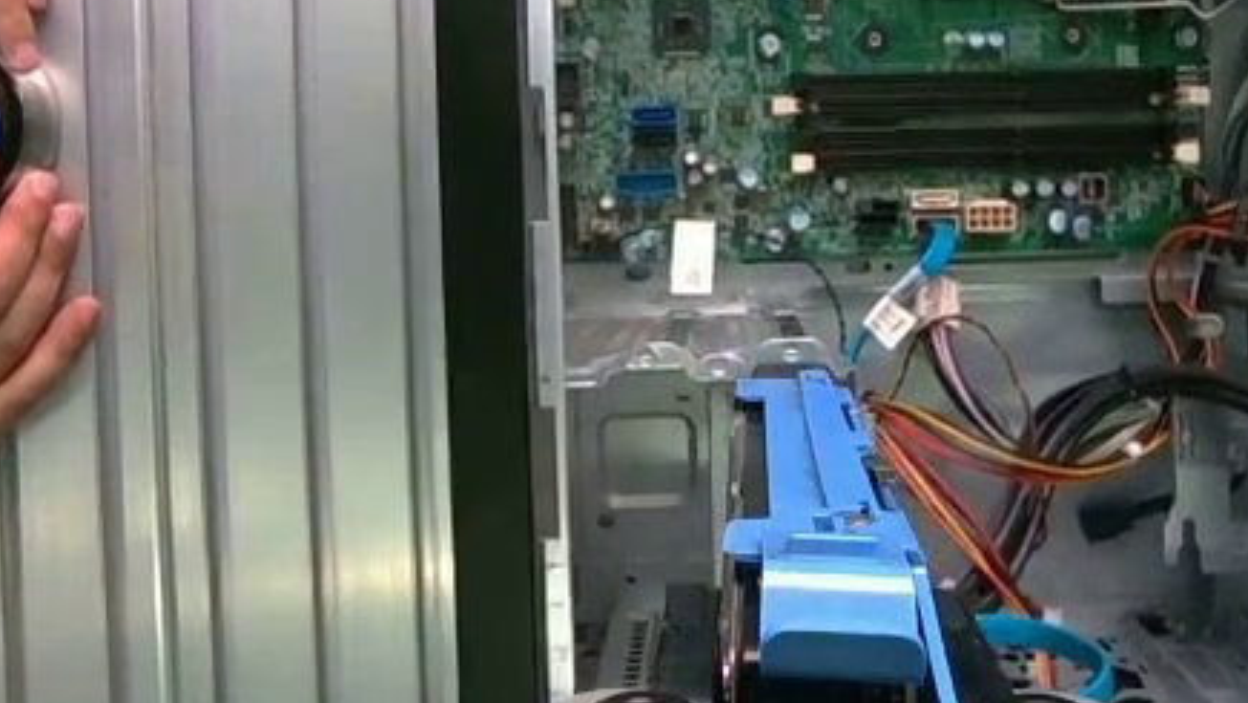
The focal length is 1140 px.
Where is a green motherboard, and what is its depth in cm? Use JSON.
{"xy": [824, 41], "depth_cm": 42.1}
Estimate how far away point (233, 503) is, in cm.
43.5
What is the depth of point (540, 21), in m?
0.27
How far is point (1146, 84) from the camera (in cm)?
42.1
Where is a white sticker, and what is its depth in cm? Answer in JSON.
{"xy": [695, 239], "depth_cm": 36.5}
